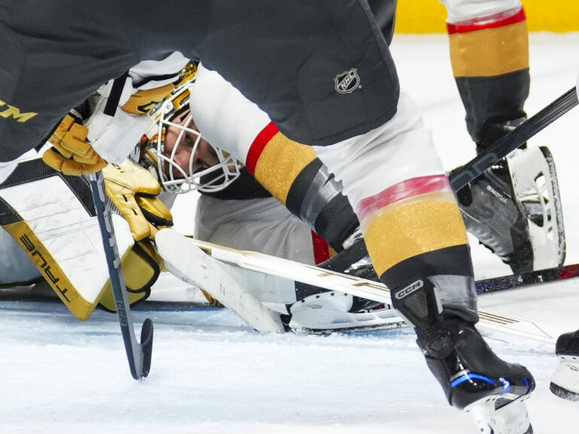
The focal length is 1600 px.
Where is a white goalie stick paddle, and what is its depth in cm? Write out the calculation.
Pixel: (345, 284)
Edges: (155, 237), (552, 338)
Size in the image = sqrt((552 - 155)**2 + (338 - 237)**2) = 410 px
Physical size ~ 77.9 cm
Depth = focal length * physical size / size in the image = 1600 * 77.9 / 410 = 304.0 cm
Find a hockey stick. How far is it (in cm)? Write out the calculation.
Pixel: (118, 285)
Edges: (93, 173), (143, 377)
Size in the image = sqrt((143 - 93)**2 + (377 - 173)**2) = 210 px
Physical size ~ 36.3 cm
Depth = focal length * physical size / size in the image = 1600 * 36.3 / 210 = 276.6 cm
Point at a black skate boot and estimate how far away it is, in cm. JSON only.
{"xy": [469, 364], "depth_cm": 222.5}
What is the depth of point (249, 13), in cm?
222.8
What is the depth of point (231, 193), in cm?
379.6
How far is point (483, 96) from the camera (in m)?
3.420
